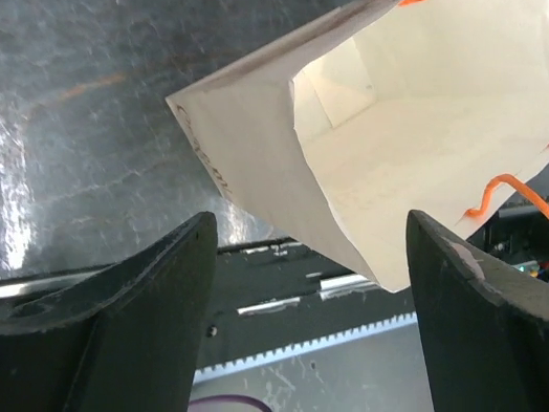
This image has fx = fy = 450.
The bag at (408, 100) lies roughly 13in from the fingertips.
